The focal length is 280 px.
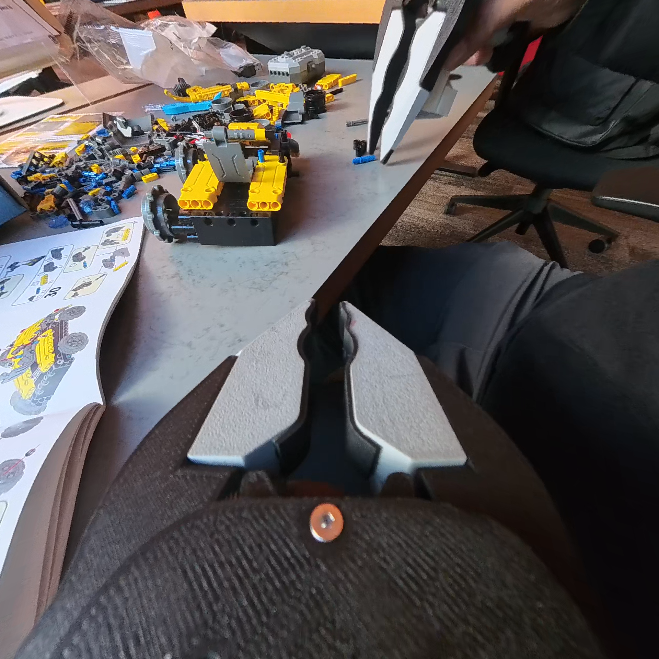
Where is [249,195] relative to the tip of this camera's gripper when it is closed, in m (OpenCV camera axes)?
(-0.061, -0.087, 0.058)

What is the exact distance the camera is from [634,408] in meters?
0.120

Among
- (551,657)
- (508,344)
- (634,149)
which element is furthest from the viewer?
(634,149)

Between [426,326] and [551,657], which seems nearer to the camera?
[551,657]

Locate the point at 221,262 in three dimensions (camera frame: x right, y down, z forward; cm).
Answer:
(-8.1, -5.0, 20.6)

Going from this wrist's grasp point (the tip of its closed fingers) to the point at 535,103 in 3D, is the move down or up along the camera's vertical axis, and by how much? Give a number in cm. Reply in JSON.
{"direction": "up", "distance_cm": 60.6}

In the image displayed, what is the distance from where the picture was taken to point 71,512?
11.1 centimetres

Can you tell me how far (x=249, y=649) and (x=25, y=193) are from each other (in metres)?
0.419

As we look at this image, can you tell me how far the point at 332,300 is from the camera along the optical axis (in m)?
0.201

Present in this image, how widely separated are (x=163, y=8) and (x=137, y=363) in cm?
230.7

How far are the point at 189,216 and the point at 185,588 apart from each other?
0.205 metres

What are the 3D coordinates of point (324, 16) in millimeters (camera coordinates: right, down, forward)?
(-10, -606, 535)

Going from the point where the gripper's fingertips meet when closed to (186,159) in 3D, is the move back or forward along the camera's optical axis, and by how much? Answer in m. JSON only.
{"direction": "forward", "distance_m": 0.092}

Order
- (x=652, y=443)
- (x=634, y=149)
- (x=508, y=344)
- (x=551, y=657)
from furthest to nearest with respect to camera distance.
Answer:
(x=634, y=149), (x=508, y=344), (x=652, y=443), (x=551, y=657)

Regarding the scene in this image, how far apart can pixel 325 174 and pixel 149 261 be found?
0.599 feet

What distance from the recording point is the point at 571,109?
0.700 metres

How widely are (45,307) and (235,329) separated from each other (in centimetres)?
12.4

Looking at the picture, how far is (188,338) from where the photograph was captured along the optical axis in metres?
0.166

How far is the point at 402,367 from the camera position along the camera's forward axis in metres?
0.090

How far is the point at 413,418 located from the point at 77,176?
1.328 feet

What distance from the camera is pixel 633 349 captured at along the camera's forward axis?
0.137m

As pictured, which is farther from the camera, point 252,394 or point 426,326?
point 426,326

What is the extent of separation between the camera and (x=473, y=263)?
1.072ft

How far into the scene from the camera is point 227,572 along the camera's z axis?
44mm

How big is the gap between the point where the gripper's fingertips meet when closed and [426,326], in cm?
21.0

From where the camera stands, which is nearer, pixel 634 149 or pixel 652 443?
pixel 652 443

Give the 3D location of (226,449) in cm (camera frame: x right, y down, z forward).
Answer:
(-2.5, 2.9, 6.6)
